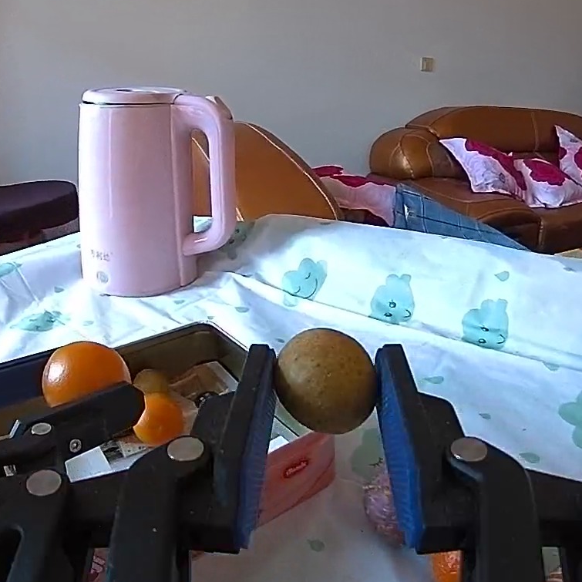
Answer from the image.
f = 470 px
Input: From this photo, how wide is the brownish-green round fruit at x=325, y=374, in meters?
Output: 0.027m
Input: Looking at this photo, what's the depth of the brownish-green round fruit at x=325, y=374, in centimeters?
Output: 10.8cm
